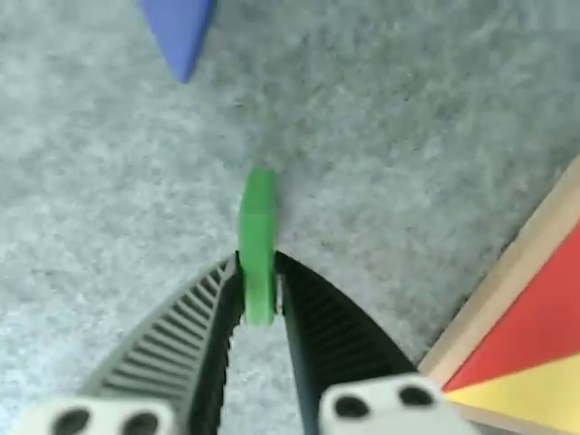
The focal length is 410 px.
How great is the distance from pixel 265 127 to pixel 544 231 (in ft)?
0.336

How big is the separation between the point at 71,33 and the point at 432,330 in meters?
0.169

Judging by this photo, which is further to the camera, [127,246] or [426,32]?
[127,246]

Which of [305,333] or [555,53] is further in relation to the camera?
[555,53]

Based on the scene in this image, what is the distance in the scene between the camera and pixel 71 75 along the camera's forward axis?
0.125 m

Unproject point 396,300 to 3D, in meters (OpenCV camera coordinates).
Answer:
(0.044, 0.034, 0.166)

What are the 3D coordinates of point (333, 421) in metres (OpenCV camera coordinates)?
(0.007, 0.034, 0.068)

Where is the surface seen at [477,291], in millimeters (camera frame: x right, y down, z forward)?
(74, 29, 161)

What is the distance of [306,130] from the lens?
0.440 ft

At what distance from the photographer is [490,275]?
0.157 m

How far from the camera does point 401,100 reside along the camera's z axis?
0.131m

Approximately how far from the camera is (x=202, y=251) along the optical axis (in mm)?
153

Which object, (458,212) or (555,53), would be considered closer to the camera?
(555,53)

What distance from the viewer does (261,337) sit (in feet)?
0.564

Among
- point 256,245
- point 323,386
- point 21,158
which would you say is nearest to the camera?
point 323,386

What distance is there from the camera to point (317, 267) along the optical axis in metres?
0.158

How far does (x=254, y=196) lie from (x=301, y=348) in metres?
0.049

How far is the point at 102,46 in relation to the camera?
0.400 feet

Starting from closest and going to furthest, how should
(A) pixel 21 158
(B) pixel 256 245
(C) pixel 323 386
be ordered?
(C) pixel 323 386
(B) pixel 256 245
(A) pixel 21 158

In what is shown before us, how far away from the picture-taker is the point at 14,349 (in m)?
0.171

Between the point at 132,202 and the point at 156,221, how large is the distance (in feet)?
0.034

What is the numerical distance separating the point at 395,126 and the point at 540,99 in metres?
0.047
